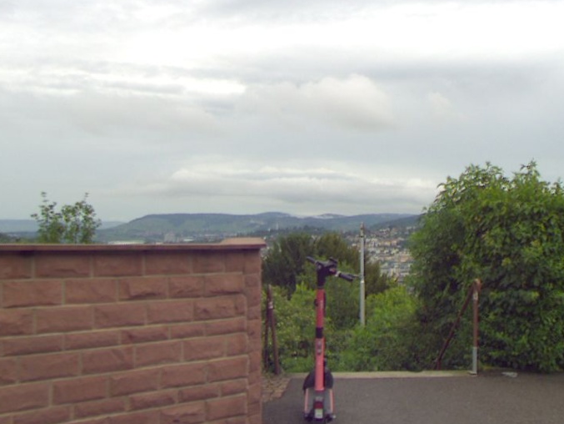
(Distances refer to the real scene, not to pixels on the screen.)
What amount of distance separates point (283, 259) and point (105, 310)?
47699 mm

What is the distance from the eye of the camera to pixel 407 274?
11124 millimetres

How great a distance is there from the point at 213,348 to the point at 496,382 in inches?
138

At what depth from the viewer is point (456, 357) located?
33.8 feet

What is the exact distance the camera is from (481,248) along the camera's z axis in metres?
9.63

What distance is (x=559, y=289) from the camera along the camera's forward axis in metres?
8.70

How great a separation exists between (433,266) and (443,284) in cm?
26

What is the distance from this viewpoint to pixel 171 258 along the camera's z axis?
5.52 metres

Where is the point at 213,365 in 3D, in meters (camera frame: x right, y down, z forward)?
(-0.48, 1.03, 5.72)

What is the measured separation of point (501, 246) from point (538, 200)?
1.98 feet

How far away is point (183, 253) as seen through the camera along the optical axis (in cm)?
561

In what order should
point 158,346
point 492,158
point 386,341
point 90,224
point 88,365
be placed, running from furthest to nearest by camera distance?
point 90,224, point 386,341, point 492,158, point 158,346, point 88,365

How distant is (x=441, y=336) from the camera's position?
448 inches

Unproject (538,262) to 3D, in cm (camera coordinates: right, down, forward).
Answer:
(267, 51, 874)

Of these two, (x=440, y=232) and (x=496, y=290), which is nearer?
(x=496, y=290)

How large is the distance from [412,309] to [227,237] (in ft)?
25.8

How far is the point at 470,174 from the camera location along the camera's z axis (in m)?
11.0

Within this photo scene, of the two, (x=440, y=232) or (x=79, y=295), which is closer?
(x=79, y=295)

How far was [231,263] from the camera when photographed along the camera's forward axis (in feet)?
19.3

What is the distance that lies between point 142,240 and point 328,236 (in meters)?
48.8

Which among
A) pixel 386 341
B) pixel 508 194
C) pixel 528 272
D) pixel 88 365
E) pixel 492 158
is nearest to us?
pixel 88 365

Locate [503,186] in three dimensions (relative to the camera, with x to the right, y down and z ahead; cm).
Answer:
(249, -27, 945)

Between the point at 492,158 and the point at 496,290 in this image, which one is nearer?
the point at 496,290
